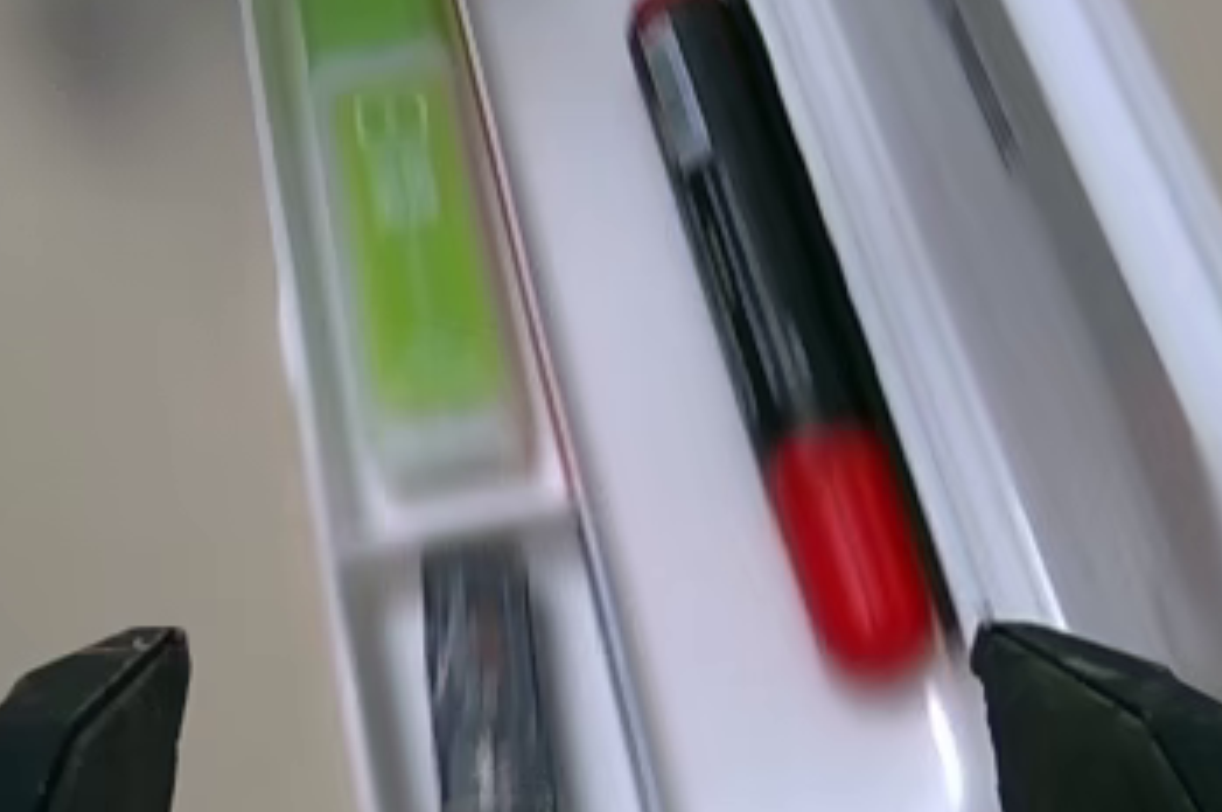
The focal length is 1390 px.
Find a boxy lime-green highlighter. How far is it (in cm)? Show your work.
Pixel: (421, 285)
Opposite edges: (322, 198), (482, 173)
Apparent size = sqrt((482 - 322)^2 + (198 - 173)^2) = 162 px
True size ≈ 2.7 cm
Depth = focal length * true size / apparent size = 1390 * 2.7 / 162 = 23.2 cm
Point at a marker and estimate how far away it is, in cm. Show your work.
Pixel: (772, 285)
Opposite edges: (724, 345), (848, 306)
Apparent size = sqrt((848 - 724)^2 + (345 - 306)^2) = 130 px
True size ≈ 1.9 cm
Depth = focal length * true size / apparent size = 1390 * 1.9 / 130 = 20.3 cm
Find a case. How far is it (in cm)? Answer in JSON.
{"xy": [688, 736], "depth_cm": 19.1}
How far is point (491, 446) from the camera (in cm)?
21.0
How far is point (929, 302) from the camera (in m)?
0.191
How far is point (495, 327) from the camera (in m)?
0.215
